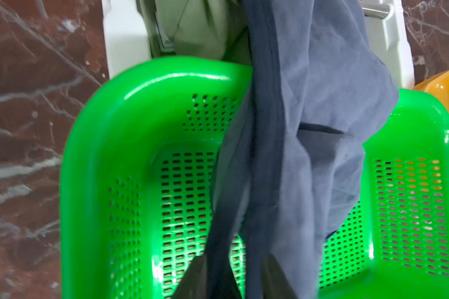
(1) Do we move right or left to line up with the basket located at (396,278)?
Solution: Right
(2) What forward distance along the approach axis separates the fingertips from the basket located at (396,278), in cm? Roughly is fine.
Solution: 11 cm
